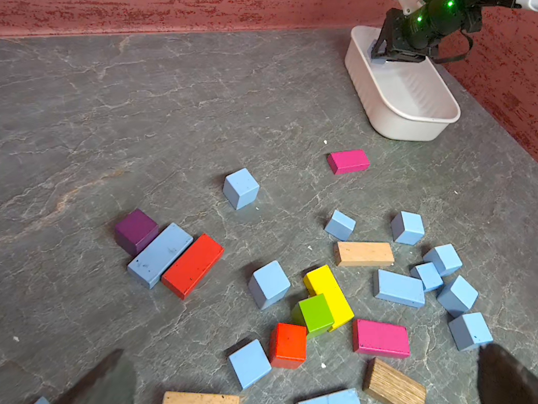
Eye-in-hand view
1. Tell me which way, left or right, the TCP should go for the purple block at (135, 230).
Left
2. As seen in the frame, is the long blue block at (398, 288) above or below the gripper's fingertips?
Above
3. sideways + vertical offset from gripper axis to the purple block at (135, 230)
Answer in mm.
Left: 168 mm and down: 120 mm
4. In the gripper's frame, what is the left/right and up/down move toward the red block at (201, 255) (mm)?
Left: 109 mm and down: 155 mm
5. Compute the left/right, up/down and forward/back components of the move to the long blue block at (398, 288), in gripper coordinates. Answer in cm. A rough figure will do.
Right: 11 cm, down: 22 cm and forward: 25 cm
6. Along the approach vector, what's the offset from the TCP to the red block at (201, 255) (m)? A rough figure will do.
0.22 m
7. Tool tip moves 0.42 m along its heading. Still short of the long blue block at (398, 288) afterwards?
No
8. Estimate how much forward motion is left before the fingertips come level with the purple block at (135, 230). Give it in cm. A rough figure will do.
22 cm
